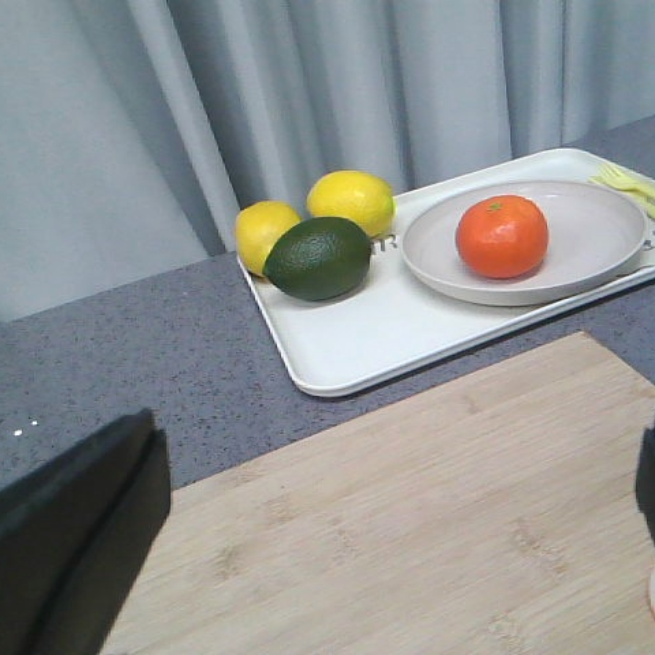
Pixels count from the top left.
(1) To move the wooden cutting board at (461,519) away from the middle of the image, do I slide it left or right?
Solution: right
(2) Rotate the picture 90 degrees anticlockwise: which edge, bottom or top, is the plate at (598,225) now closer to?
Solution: top
